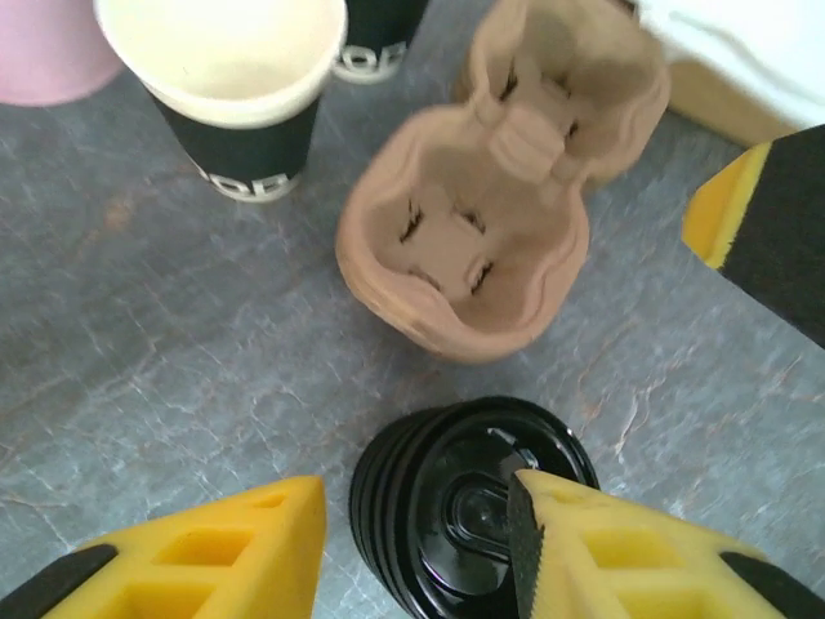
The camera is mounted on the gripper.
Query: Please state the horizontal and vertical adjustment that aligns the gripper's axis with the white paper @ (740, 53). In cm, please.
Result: right: 18.4 centimetres; up: 7.9 centimetres
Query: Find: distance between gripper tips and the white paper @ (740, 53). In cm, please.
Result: around 32.2 centimetres
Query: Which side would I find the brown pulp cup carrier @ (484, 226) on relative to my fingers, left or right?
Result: right
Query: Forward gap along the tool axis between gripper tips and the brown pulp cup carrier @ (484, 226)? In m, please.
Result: around 0.198 metres
